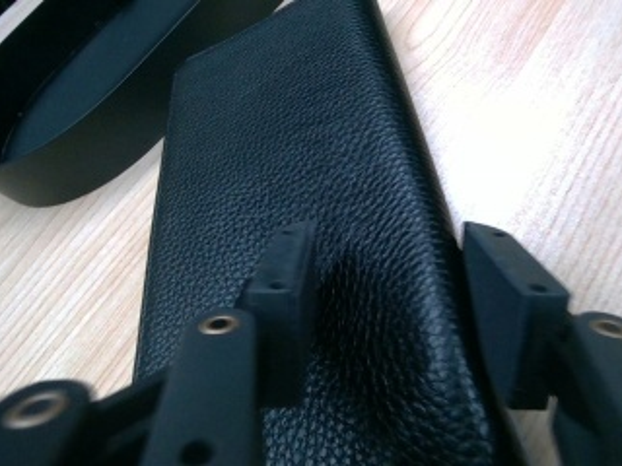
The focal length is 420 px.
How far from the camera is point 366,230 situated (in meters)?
0.100

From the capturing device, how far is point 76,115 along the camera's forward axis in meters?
0.257

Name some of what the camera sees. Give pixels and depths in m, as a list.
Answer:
- black leather case (296, 195): 0.118 m

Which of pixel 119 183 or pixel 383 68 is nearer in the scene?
pixel 383 68

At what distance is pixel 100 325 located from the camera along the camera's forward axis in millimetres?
165

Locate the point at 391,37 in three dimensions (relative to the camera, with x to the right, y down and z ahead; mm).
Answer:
(34, -81, 172)

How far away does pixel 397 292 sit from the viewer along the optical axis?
0.089m

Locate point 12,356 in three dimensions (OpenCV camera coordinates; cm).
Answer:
(-11.9, 4.9, 17.8)

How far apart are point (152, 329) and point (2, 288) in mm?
132

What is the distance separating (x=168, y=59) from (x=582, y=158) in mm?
172

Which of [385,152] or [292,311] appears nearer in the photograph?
[292,311]

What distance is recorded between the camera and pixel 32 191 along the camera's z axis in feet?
0.690

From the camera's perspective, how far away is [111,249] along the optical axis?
0.184 m

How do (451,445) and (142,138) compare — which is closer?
(451,445)

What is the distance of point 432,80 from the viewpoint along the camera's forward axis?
15.0 centimetres

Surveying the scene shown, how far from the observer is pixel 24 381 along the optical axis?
16.8cm

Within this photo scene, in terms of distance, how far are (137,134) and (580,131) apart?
18.0 cm

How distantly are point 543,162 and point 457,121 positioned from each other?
3.2 cm
